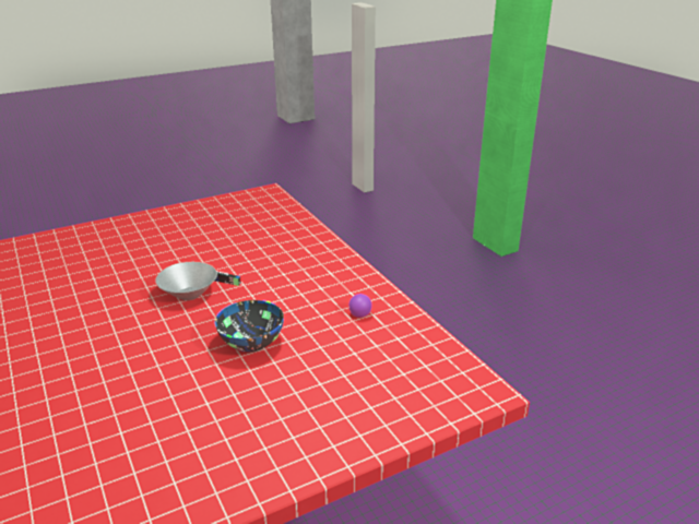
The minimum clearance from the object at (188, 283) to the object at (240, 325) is 9.1 cm.
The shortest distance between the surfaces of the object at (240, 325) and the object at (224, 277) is 13.0 cm.
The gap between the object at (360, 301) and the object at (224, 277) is 22.3 cm.
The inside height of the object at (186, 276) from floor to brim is 3.5 cm.
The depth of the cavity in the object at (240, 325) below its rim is 4.7 cm.
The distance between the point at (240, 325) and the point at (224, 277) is 16.5 cm.
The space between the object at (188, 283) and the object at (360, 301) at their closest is 24.3 cm.
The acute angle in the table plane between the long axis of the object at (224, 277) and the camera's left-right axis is 20 deg.
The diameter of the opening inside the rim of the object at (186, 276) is 10.4 cm.
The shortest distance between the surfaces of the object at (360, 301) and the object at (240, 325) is 12.0 cm.
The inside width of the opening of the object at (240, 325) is 10.4 cm.
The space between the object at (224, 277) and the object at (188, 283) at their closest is 1.7 cm.
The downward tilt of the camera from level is 30 deg.
